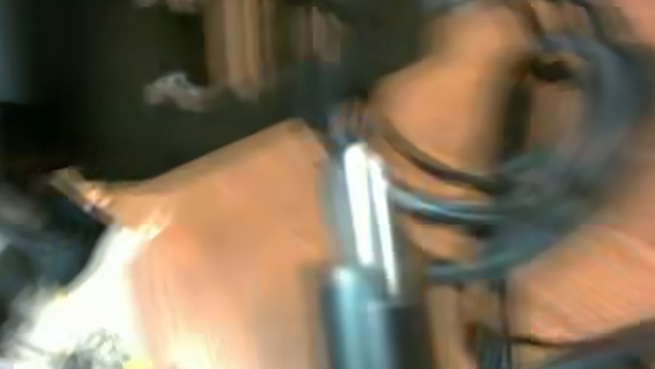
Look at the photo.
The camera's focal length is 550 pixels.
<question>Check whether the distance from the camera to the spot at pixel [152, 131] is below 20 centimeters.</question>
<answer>yes</answer>
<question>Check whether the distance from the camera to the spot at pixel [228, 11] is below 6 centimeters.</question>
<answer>no</answer>
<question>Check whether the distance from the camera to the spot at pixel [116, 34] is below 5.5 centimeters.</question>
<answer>no</answer>
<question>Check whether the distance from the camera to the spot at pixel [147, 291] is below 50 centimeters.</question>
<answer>no</answer>
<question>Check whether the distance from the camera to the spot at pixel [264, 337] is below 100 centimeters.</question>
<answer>yes</answer>
